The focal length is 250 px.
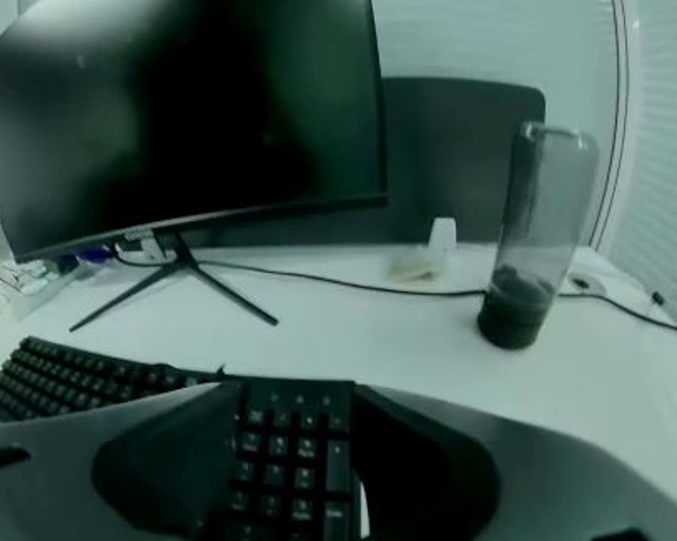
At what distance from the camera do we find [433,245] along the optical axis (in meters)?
0.39

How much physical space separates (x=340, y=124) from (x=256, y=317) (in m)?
0.24

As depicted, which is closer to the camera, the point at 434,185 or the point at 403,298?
the point at 403,298

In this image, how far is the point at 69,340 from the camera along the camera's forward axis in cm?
23.2

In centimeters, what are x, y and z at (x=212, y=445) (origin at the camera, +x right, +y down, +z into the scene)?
(-4.1, 6.2, 7.1)

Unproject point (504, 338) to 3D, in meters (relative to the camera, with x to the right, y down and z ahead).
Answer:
(0.170, 0.069, 0.238)

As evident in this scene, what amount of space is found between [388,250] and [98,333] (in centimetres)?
45.4

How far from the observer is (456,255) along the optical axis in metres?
0.39

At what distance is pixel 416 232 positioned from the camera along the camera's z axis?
39.9 cm

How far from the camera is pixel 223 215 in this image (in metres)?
0.26

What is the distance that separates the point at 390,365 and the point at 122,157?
370 mm

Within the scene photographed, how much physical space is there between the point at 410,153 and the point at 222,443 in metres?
0.37

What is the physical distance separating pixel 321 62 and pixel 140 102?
0.653ft

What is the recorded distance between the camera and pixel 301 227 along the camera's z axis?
0.40 metres

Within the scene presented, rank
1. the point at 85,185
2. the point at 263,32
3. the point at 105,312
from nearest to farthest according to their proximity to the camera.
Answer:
1. the point at 263,32
2. the point at 85,185
3. the point at 105,312

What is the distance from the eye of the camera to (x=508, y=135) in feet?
1.00

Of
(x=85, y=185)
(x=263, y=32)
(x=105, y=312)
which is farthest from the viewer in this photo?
(x=105, y=312)

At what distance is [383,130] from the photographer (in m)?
0.25

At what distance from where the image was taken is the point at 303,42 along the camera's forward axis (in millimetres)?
193

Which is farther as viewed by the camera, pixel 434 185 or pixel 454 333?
pixel 434 185

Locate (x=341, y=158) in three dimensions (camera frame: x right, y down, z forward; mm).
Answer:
(6, -119, 257)

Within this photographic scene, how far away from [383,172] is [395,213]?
0.395 ft

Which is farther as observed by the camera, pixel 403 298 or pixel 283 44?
pixel 403 298
